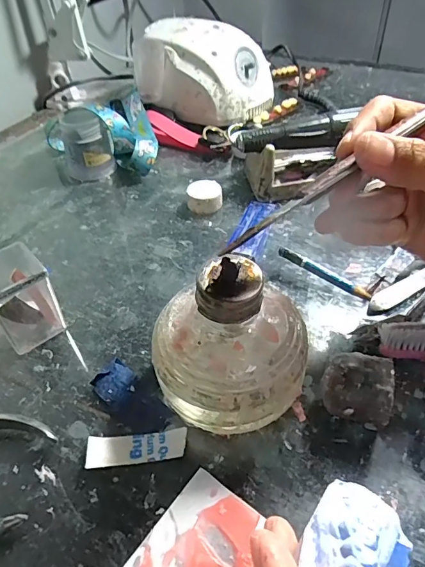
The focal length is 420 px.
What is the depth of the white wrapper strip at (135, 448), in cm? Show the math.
Edge pixels: (85, 453), (186, 443)
Real size ≈ 4.9 cm
Size in pixels = √((186 − 85)² + (453 − 443)²) = 101 px
Distance = focal length × real size / size in pixels = 420 × 4.9 / 101 = 20.4 cm
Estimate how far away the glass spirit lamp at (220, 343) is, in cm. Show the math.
Edge pixels: (229, 253), (229, 435)
Real size ≈ 8.6 cm
Size in pixels = 435 − 253 = 182 px
Distance = focal length × real size / size in pixels = 420 × 8.6 / 182 = 19.8 cm
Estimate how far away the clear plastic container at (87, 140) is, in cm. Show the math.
Edge pixels: (80, 107), (95, 181)
Real size ≈ 6.8 cm
Size in pixels = √((95 − 80)² + (181 − 107)²) = 76 px
Distance = focal length × real size / size in pixels = 420 × 6.8 / 76 = 37.6 cm
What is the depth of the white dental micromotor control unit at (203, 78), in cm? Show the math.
Edge pixels: (134, 71), (271, 71)
Real size ≈ 14.7 cm
Size in pixels = 271 − 134 = 137 px
Distance = focal length × real size / size in pixels = 420 × 14.7 / 137 = 45.1 cm
